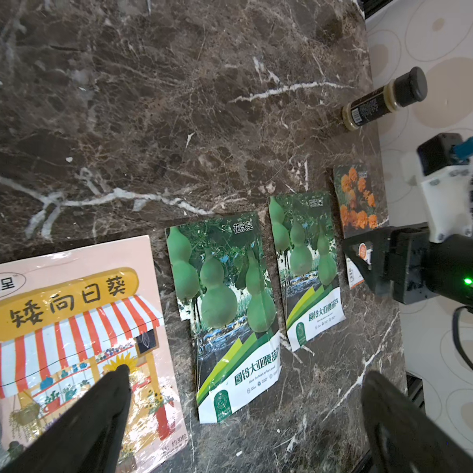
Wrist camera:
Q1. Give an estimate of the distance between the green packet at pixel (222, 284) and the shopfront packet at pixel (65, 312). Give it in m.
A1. 0.128

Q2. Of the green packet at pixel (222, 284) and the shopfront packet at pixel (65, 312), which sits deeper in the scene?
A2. green packet

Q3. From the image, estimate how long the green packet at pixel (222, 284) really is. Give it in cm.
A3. 17.5

